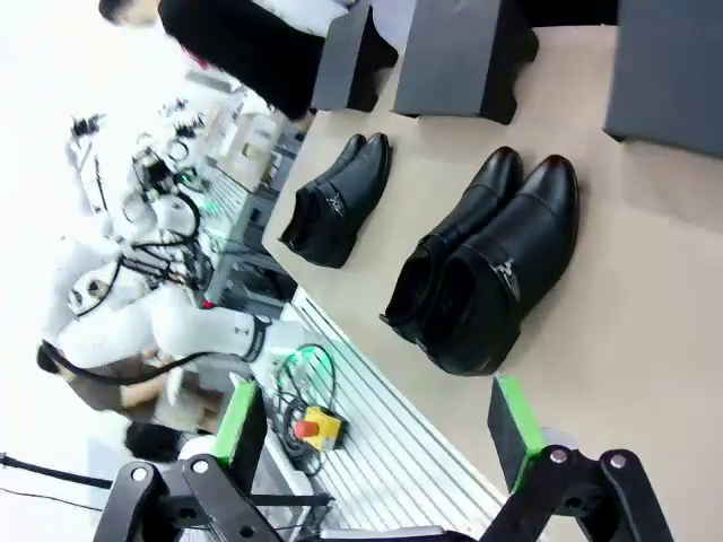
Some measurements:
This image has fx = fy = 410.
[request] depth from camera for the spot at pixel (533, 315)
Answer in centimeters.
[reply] 42.6
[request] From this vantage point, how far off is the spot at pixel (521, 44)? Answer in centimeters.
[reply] 48.5
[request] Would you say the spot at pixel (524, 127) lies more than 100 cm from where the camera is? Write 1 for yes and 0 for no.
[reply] 0
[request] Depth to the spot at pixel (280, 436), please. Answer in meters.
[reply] 1.007
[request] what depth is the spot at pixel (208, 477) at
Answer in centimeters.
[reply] 8.8
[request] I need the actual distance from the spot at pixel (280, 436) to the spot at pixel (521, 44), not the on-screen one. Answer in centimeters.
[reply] 101.0
